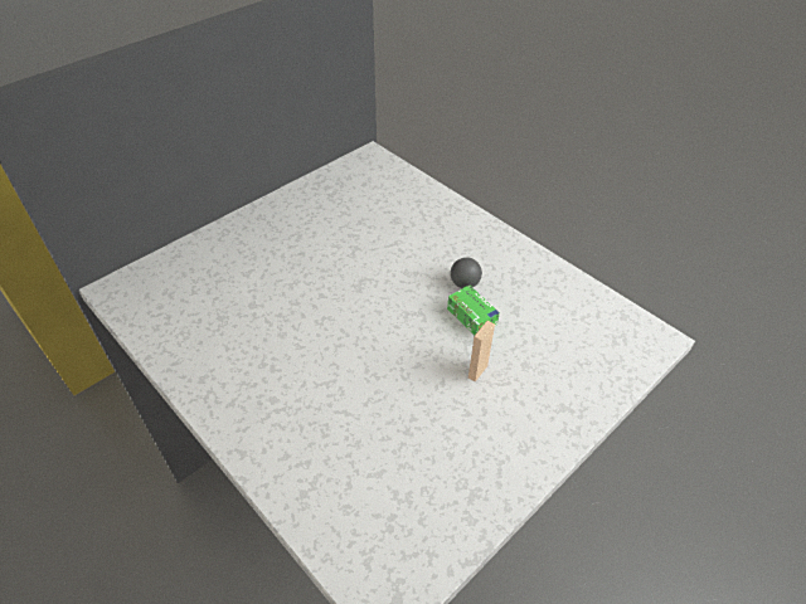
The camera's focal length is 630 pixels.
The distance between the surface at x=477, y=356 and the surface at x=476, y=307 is 14 centimetres.
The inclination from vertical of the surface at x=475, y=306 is 90°.
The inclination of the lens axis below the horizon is 47°.
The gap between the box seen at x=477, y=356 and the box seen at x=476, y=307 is 5 centimetres.
